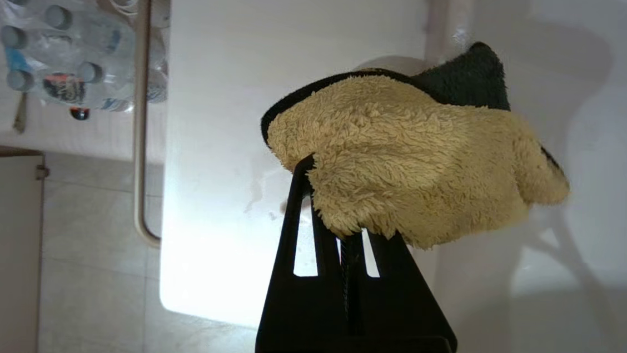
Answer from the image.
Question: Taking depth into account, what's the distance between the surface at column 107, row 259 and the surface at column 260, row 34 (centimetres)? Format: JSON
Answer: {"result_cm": 134.9}

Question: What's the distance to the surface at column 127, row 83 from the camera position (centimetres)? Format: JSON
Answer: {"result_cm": 65.2}

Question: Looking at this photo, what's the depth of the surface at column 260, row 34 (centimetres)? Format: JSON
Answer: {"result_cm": 31.1}

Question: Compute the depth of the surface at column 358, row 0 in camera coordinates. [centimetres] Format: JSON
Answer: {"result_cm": 29.5}

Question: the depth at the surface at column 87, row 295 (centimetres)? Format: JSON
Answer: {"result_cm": 135.8}

